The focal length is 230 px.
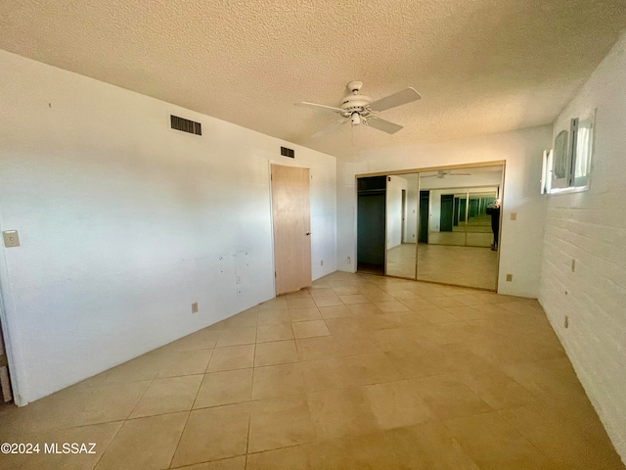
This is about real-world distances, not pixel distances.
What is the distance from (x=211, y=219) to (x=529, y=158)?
467 cm

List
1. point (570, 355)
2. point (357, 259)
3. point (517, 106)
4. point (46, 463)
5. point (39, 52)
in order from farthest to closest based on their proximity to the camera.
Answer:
point (357, 259) > point (517, 106) > point (570, 355) > point (39, 52) > point (46, 463)

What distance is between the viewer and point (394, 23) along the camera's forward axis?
1457 millimetres

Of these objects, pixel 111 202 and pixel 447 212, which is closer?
pixel 111 202

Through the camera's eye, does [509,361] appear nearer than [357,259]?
Yes

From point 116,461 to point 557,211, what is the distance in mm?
4663

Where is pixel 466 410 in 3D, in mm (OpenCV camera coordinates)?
(1070, 1227, 1639)

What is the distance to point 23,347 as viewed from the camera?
1.75 metres

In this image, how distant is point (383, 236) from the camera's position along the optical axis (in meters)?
5.21

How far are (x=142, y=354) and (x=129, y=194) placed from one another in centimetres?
159

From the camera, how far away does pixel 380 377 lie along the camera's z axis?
199cm

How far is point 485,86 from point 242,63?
224cm

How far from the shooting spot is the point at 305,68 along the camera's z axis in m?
1.89

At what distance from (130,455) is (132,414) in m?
0.36

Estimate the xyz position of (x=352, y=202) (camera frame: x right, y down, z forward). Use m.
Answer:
(0.86, -0.71, 5.11)

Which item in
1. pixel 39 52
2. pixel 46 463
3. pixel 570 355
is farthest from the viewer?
pixel 570 355

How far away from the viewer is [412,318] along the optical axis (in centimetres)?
304

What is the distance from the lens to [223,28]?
58.3 inches

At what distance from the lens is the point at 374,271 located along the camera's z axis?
5.21 metres

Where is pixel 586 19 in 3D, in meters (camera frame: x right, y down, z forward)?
(1.68, -1.33, 1.44)

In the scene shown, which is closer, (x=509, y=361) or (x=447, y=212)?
(x=509, y=361)

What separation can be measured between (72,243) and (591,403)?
13.6ft

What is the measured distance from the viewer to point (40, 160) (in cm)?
178
